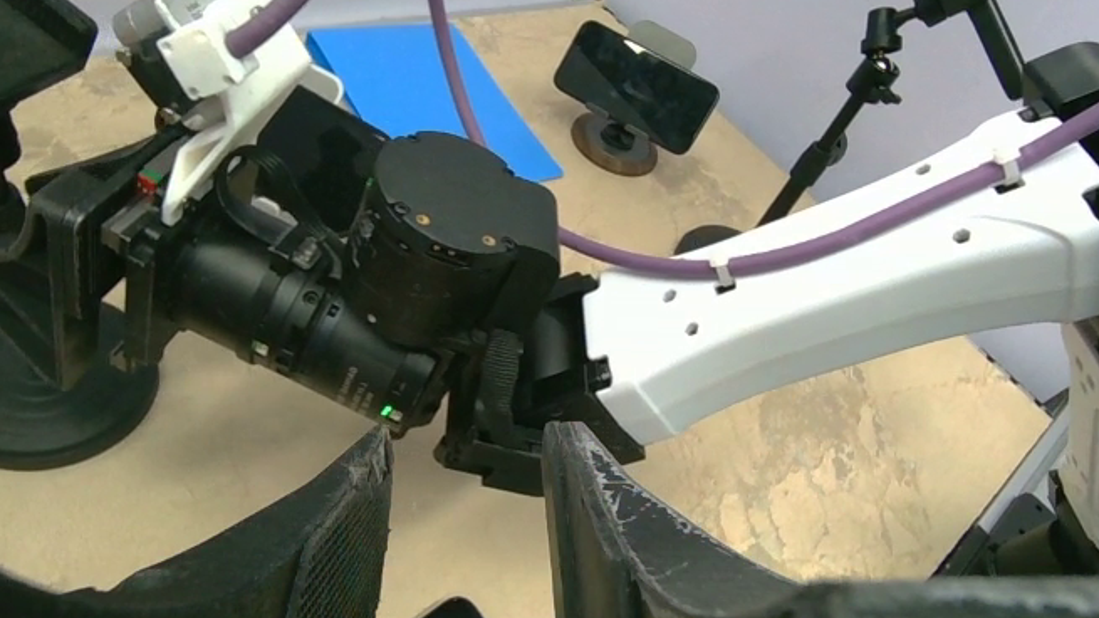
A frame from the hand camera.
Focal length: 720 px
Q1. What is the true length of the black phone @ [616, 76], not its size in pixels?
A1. 14.4 centimeters

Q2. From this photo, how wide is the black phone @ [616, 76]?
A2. 6.7 centimeters

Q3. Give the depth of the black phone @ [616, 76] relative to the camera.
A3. 66.4 centimeters

